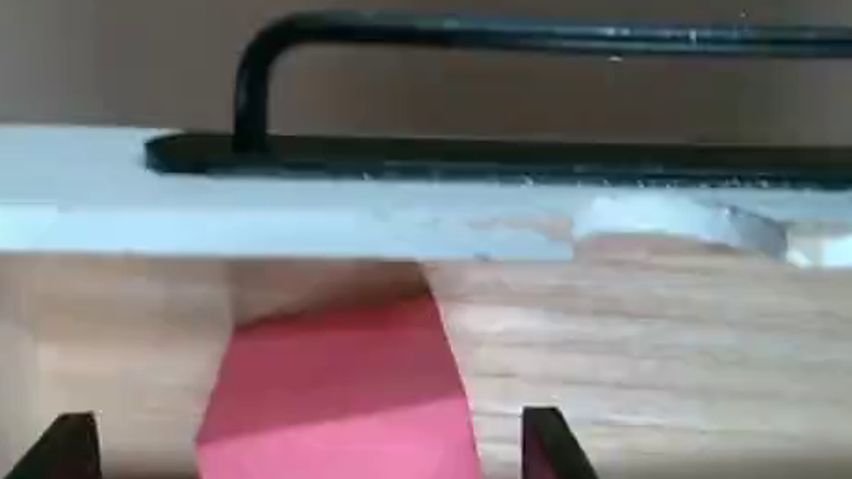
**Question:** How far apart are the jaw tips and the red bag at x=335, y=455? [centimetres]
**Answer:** Roughly 1.4 cm

